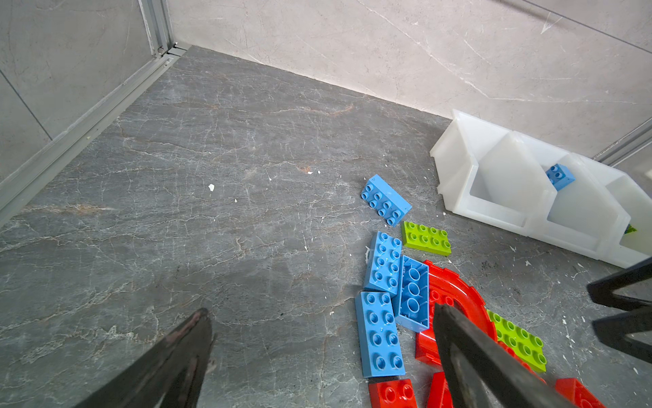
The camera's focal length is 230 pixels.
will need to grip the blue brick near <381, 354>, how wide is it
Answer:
1.4 inches
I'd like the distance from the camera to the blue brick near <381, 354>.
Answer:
7.8 inches
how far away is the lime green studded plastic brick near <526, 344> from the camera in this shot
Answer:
9.8 inches
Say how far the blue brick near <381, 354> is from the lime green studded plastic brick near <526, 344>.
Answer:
7.1 inches
